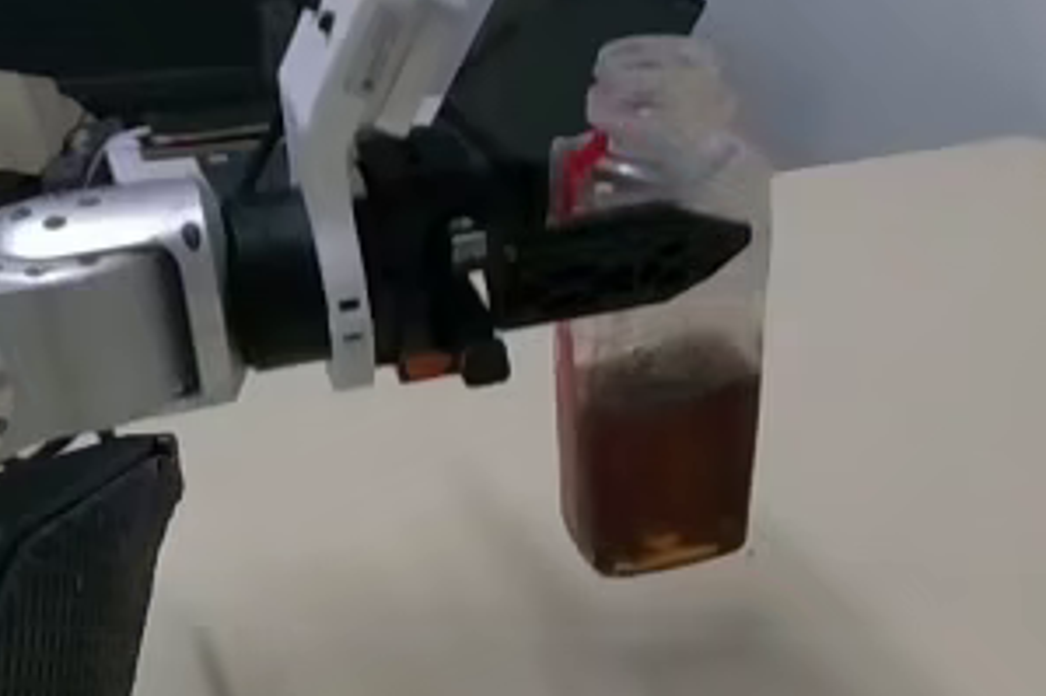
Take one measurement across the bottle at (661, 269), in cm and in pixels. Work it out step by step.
True span ≈ 16.0 cm
Edges: (661, 40), (661, 568)
Apparent span = 568 - 40 = 528 px
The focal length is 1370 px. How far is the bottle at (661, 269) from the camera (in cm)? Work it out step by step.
Distance from the camera = focal length * true span / apparent span = 1370 * 16.0 / 528 = 41.5 cm
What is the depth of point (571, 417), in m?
0.402
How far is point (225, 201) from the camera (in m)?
0.335
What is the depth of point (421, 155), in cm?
33.7
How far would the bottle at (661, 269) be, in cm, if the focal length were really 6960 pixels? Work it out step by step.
Distance from the camera = focal length * true span / apparent span = 6960 * 16.0 / 528 = 210.9 cm
